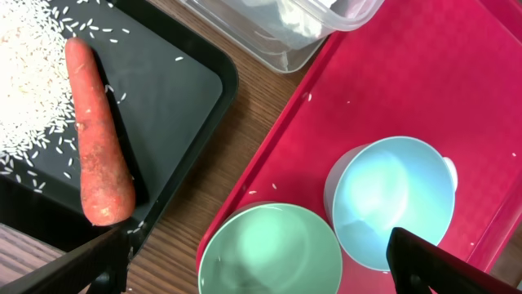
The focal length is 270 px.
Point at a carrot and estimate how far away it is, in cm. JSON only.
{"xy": [108, 192], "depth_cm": 19.9}
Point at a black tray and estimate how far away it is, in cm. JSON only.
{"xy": [182, 91], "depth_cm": 23.5}
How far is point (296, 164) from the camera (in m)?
0.260
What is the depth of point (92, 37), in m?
0.218
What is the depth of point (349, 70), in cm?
26.2
